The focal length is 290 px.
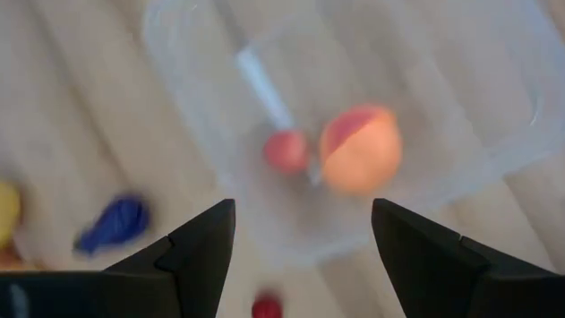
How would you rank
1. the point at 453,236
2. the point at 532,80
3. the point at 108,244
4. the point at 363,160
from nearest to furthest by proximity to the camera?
the point at 453,236 < the point at 363,160 < the point at 532,80 < the point at 108,244

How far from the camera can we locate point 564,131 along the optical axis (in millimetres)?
191

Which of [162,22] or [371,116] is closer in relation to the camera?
[371,116]

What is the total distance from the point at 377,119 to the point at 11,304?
169 mm

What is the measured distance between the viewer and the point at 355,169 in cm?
17.3

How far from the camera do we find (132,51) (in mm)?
245

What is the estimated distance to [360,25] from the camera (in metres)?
0.210

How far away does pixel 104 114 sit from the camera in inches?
10.04

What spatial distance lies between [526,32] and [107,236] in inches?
13.40

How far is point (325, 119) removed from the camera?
21.9 cm

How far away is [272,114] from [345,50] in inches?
2.81

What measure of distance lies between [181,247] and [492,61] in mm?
228

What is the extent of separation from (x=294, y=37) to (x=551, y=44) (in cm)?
17.0

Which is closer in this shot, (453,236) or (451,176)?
(453,236)

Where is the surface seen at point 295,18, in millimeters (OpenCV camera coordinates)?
(10, -106, 218)

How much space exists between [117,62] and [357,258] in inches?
10.18

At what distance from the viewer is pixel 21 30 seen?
0.869ft

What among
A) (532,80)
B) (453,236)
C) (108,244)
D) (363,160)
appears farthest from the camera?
(108,244)

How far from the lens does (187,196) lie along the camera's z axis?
0.806 feet

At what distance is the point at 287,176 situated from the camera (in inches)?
8.94

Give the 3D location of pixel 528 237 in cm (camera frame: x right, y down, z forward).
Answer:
(17.1, 5.5, 19.9)

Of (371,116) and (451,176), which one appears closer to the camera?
(371,116)

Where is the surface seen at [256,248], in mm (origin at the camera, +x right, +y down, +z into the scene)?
(-21, 74, 237)
